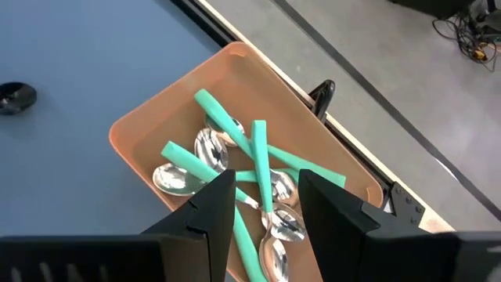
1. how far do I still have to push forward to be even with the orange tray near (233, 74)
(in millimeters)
259 millimeters or so.
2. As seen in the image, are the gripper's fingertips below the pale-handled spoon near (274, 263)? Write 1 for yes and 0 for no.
0.
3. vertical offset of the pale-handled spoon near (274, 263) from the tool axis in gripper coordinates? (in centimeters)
Move 17.8 centimeters down.
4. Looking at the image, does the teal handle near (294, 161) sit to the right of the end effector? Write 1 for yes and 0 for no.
1
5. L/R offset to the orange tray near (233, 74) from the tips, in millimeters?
My estimate is 32 millimeters left.
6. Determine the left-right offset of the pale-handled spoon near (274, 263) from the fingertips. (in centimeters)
1.9 centimeters right, roughly.
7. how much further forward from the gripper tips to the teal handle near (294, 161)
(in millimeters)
Around 196 millimeters forward.
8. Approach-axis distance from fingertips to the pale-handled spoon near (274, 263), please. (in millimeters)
127 millimeters more.
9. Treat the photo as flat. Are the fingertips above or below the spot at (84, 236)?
The fingertips appear above the spot at (84, 236) in the photo.
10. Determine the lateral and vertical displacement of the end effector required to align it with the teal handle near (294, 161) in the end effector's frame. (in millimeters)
Go 47 millimeters right and 81 millimeters down.
